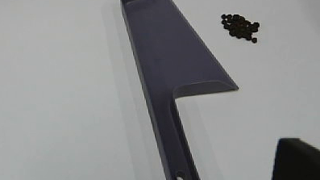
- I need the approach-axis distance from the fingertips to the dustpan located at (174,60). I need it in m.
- about 0.363 m
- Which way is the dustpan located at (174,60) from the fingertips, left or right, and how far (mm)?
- right by 83 mm
